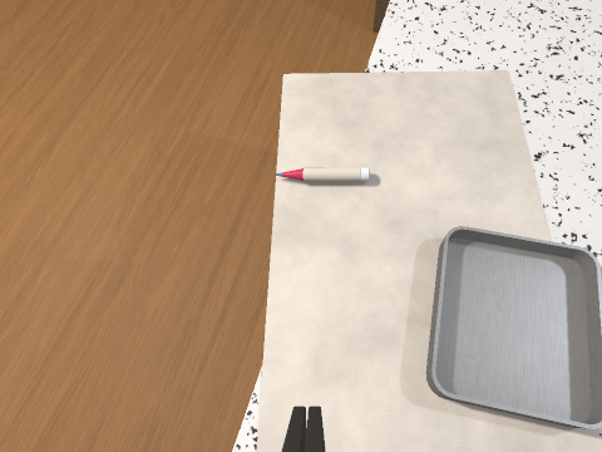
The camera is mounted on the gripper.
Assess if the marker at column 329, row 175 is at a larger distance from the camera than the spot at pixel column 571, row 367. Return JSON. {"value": true}
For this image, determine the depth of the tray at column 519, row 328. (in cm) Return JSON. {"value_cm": 31.2}
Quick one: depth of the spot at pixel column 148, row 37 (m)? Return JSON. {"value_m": 1.450}
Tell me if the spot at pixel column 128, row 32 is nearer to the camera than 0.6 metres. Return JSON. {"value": false}
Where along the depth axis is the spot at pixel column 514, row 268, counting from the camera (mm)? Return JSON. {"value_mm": 333}
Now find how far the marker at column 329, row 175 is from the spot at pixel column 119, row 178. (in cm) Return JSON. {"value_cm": 99.5}
